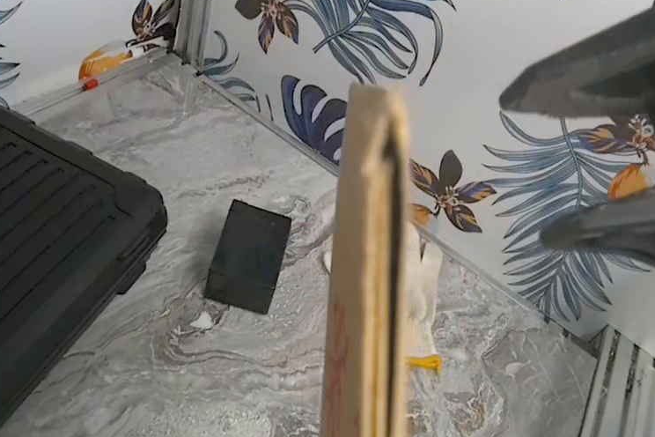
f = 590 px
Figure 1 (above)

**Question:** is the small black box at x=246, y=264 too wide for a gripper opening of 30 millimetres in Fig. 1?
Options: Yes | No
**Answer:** Yes

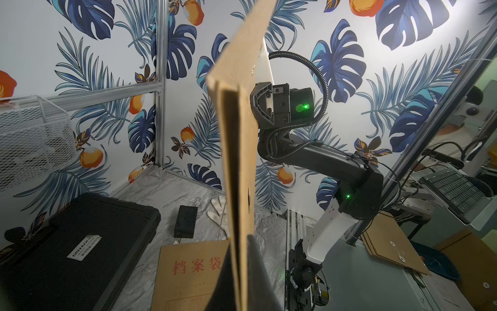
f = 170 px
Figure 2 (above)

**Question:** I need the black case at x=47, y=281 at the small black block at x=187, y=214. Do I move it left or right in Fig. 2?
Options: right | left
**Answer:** right

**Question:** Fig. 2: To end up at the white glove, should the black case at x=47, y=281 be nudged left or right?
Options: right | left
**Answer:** right

